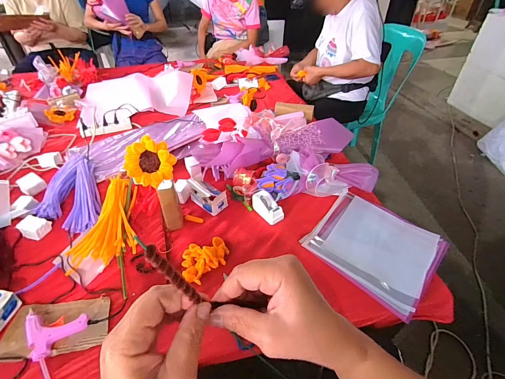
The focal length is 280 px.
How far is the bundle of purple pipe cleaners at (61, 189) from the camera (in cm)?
85.3
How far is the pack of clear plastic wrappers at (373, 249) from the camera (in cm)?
71.6
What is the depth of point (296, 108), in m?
1.088
